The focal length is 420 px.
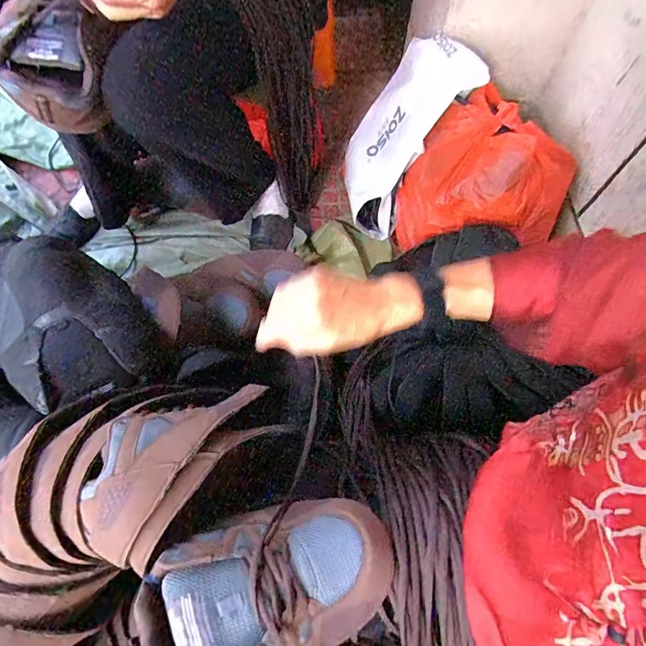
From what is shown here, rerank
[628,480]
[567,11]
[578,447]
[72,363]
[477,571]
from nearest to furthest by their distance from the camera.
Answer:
1. [628,480]
2. [578,447]
3. [477,571]
4. [72,363]
5. [567,11]

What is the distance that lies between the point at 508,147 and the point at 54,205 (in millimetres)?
926

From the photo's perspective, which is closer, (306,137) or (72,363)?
(72,363)

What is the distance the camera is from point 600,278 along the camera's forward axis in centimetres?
34.6

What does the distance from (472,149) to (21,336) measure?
71.4 cm

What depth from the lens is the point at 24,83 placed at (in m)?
0.48

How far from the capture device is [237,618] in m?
0.33

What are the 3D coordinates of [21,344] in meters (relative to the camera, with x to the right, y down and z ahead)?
(-0.360, 0.026, 0.499)

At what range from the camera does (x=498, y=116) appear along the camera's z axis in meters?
0.70

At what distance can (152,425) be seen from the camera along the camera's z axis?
396mm

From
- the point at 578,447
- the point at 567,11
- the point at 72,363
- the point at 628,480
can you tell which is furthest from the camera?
the point at 567,11

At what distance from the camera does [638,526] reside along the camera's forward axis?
0.21 metres

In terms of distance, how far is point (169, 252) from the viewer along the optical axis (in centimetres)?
89.1

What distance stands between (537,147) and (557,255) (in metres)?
0.39

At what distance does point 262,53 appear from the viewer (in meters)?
0.63

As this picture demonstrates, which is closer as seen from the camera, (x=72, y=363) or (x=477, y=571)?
(x=477, y=571)

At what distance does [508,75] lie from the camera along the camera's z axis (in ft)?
2.85

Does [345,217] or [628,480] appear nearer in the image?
[628,480]

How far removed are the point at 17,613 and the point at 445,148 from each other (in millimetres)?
833

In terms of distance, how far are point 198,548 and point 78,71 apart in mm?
532

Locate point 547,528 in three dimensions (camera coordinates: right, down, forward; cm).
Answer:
(15.1, 13.8, 28.1)

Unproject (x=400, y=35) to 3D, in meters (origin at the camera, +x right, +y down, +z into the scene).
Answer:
(0.193, -0.716, 1.039)

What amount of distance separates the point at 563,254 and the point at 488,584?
0.27 meters
